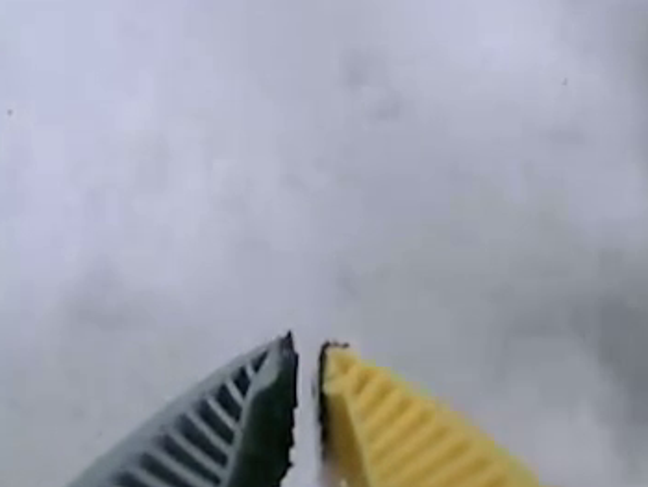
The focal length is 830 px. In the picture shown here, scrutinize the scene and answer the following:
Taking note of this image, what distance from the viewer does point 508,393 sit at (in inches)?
7.25

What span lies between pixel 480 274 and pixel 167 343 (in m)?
0.073

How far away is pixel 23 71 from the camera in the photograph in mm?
214

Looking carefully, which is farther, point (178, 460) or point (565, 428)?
point (565, 428)

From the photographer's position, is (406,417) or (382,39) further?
(382,39)

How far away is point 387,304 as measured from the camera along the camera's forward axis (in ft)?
0.628

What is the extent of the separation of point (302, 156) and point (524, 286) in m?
0.063

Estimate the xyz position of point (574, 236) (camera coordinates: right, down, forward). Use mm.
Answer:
(62, -2, 203)

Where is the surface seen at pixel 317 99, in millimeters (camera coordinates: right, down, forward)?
(-2, -38, 216)

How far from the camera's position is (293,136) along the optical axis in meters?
0.211

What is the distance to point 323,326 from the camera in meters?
0.188

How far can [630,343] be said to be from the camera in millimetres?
191

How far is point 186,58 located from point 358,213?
0.064 metres

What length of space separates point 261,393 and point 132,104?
0.122 meters

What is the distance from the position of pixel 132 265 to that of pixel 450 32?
108mm

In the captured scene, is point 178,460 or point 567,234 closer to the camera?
point 178,460

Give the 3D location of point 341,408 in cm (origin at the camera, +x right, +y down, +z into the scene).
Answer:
(0.2, 2.2, 11.3)

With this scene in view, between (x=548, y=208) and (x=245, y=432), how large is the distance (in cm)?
12.6

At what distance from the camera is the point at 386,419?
0.108 m

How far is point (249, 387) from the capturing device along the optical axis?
111 millimetres

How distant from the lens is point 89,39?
0.220 metres
